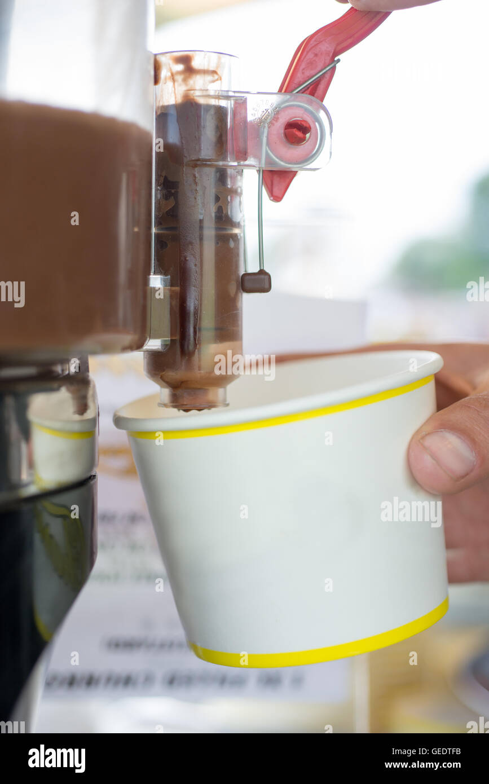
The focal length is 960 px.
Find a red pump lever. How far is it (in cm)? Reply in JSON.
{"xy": [317, 62], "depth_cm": 30.2}
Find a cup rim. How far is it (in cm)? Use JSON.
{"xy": [281, 406], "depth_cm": 27.1}
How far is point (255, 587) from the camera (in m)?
0.286
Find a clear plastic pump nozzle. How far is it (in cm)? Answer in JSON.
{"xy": [213, 211], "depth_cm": 29.0}
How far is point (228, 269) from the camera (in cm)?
29.6
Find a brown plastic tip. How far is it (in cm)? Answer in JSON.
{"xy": [193, 398], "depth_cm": 29.9}
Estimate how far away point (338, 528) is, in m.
0.280
